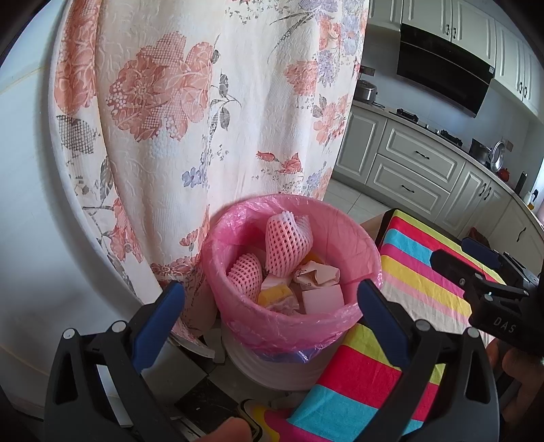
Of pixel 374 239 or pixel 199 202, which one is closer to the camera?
pixel 199 202

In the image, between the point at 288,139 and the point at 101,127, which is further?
the point at 288,139

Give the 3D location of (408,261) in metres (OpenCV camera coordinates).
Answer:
(0.297, 0.082, 0.374)

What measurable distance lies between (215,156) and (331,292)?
26.9cm

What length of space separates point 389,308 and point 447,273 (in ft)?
0.29

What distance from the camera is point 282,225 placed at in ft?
1.13

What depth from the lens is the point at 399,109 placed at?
1.35 m

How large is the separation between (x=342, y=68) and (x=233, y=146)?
1.159ft

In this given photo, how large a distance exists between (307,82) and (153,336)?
0.34m

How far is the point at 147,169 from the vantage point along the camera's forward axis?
155 millimetres

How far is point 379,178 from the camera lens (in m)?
1.62

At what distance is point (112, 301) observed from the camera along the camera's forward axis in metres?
0.18

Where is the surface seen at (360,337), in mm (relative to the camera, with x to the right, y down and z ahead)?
(131, 165, 252)

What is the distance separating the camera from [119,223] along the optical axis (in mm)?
146

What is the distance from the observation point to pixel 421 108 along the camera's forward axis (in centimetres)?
141.8

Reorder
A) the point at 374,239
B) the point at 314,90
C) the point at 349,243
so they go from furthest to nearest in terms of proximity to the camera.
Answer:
1. the point at 374,239
2. the point at 349,243
3. the point at 314,90

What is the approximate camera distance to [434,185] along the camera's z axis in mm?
1308
